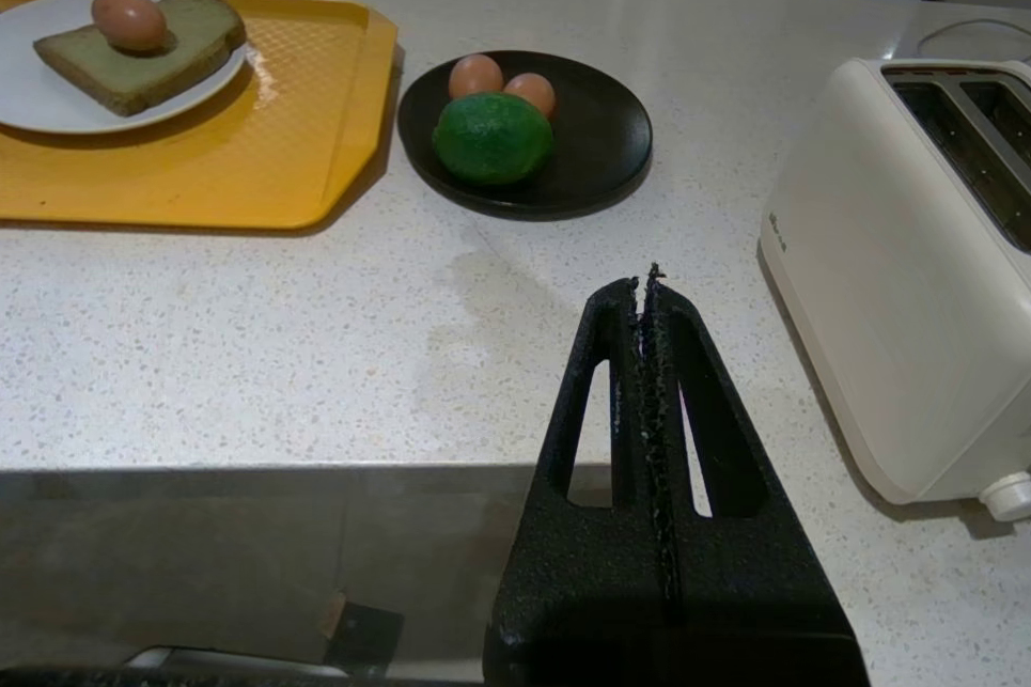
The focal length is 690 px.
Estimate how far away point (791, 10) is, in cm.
74.8
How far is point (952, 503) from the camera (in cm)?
40.8
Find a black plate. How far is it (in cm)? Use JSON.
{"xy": [594, 169], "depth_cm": 53.4}
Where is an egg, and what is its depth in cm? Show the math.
Location: (128, 17)
Endpoints: (93, 19), (165, 19)
Size in pixels = 165 - 93 = 72 px
Actual size ≈ 5.1 cm
Depth = focal length · actual size / size in pixels = 690 · 5.1 / 72 = 48.9 cm
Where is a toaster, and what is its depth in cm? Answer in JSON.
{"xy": [1021, 316], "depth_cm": 28.3}
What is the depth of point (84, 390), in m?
0.384
